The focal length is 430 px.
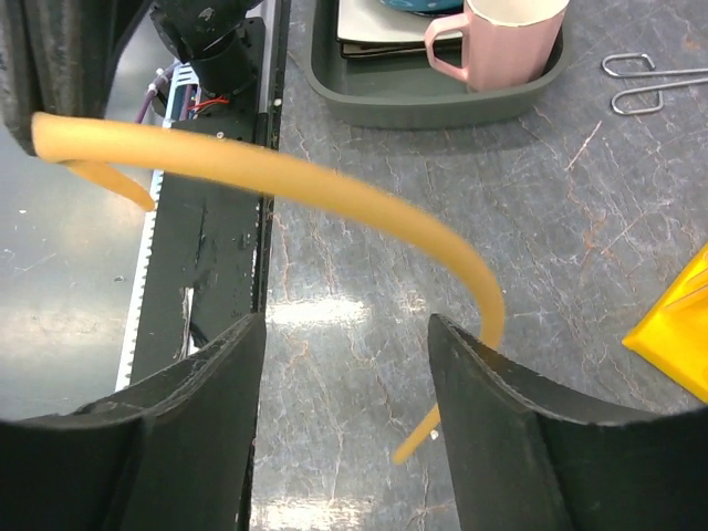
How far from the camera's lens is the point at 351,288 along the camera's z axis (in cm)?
40.3

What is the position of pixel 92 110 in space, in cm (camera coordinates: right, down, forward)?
(-5.2, -3.1, 8.6)

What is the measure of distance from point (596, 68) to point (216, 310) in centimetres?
46.3

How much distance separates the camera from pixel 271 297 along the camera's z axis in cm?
41.2

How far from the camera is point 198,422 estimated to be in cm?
8.4

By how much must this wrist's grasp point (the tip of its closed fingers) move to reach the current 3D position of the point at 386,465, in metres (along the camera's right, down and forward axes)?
(0.030, 0.138, 0.195)

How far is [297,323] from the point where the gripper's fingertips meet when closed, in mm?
256

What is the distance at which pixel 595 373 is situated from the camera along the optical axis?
1.135ft

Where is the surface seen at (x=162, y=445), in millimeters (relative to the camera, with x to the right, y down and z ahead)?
(-30, 28, 68)

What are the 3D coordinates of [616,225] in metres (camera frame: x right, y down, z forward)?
(0.239, -0.037, 0.387)

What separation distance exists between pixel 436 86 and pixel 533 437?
46.3 cm

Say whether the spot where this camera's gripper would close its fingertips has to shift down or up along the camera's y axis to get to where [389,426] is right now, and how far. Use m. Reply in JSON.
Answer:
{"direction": "down", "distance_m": 0.111}

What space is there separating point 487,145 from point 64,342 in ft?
1.527

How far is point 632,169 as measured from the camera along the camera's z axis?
40.4 cm

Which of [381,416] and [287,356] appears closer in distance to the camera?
[381,416]

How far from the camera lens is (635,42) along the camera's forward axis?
455 mm

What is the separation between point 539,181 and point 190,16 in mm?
358

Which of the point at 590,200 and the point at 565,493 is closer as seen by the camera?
the point at 565,493

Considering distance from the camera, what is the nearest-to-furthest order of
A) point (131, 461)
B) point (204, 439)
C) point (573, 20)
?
point (131, 461)
point (204, 439)
point (573, 20)

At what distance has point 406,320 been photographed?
0.385m

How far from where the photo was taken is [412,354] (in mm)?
373

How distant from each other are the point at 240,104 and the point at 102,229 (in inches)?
8.13

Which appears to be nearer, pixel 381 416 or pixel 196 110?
pixel 381 416

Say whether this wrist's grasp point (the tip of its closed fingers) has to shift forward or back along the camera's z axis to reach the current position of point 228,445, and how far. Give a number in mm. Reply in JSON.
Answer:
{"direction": "back", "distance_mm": 45}

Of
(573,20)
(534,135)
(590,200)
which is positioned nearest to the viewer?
(590,200)

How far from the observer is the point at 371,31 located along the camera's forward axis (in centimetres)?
46.8

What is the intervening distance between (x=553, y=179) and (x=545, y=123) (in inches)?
2.63
